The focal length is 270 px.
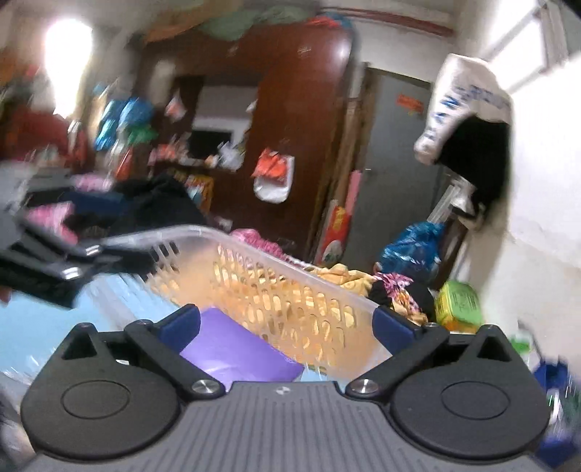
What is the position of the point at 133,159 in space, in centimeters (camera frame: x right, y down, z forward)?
(-174.1, -94.2, 260.8)

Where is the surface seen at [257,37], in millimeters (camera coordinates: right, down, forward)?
(-301, -2076, 2137)

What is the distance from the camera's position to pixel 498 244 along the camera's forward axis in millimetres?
908

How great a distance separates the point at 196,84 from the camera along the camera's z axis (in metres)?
2.877

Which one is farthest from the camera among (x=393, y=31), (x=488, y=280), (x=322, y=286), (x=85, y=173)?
(x=85, y=173)

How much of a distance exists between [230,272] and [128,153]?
2.954m

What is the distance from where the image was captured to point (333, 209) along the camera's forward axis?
253.2 cm

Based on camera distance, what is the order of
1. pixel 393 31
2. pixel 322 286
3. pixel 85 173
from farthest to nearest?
pixel 85 173 → pixel 393 31 → pixel 322 286

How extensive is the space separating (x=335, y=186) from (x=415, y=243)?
1301 mm

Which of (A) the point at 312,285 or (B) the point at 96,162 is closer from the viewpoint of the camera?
(A) the point at 312,285

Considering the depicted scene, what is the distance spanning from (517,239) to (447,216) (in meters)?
0.811

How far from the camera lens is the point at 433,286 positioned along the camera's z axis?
4.538 ft

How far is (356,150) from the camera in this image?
2.512m

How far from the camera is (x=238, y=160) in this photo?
2.627m

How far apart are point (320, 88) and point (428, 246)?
165.2 centimetres

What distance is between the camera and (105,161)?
101.13 inches

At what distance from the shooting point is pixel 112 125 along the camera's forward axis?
2511 mm

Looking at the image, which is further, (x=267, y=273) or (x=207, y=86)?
(x=207, y=86)

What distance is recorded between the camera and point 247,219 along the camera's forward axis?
8.598 feet

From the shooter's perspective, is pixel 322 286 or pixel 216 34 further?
pixel 216 34

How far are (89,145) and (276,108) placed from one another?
2.436 m

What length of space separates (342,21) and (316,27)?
1.038 feet

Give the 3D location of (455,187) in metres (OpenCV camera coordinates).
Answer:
(1.097, -0.364, 1.491)
